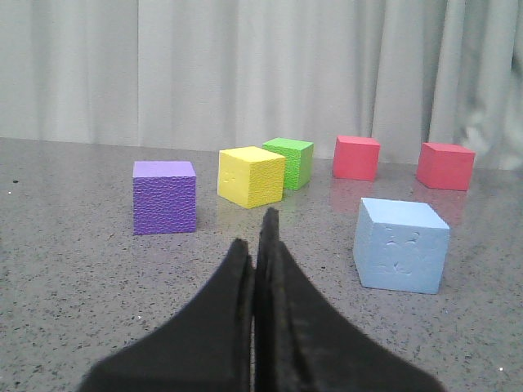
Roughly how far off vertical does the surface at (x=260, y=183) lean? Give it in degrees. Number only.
1

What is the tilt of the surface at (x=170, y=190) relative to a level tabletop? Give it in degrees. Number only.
89

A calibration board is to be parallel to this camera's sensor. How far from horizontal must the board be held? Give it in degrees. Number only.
71

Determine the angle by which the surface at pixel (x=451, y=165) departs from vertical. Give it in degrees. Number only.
2

